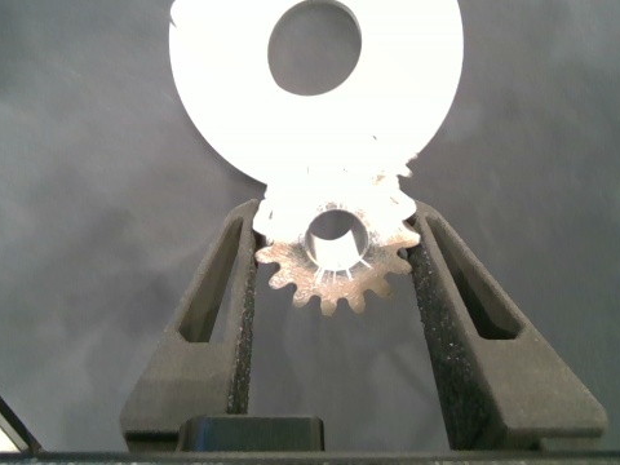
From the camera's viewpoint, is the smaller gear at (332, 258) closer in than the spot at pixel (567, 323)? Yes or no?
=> yes
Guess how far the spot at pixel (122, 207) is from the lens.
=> 224mm
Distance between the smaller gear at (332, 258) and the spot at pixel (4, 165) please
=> 210mm
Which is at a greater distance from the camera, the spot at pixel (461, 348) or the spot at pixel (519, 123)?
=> the spot at pixel (519, 123)
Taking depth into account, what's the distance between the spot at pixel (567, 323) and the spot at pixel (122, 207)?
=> 247mm
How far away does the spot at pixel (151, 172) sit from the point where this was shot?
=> 221mm
